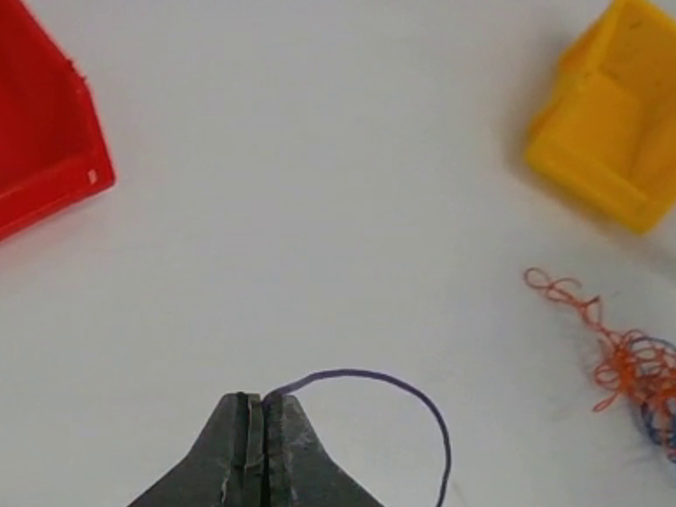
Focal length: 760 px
- distance from camera to pixel (313, 380): 508 millimeters.
- pixel (299, 395) camera range: 499 millimeters.
- pixel (123, 175) depth: 524 millimeters.
